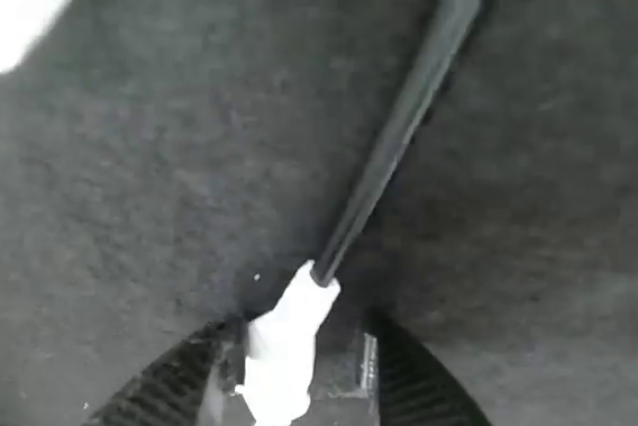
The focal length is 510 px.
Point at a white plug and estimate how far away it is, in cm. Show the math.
Pixel: (282, 336)
Endpoints: (249, 338), (314, 356)
Size in the image = √((314 - 249)² + (356 - 338)²) = 67 px
Actual size ≈ 1.6 cm
Depth = focal length · actual size / size in the image = 510 · 1.6 / 67 = 12.2 cm
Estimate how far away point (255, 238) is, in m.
0.100
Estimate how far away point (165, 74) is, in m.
0.073
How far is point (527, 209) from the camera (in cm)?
8.7
